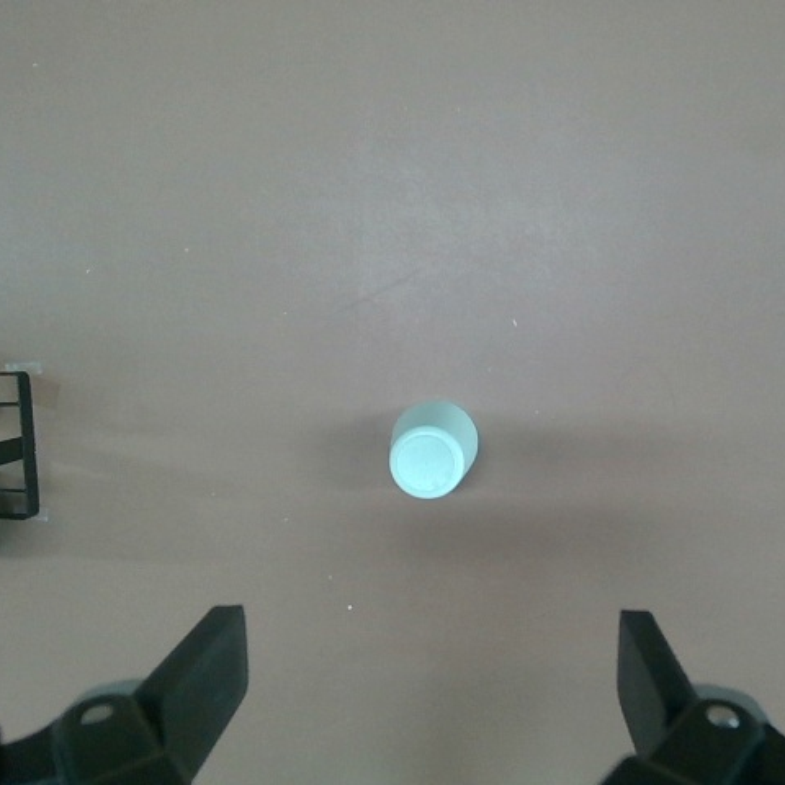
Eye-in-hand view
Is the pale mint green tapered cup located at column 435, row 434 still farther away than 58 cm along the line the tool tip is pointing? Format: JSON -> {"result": false}
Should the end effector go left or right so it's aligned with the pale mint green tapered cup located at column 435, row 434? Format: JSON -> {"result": "left"}
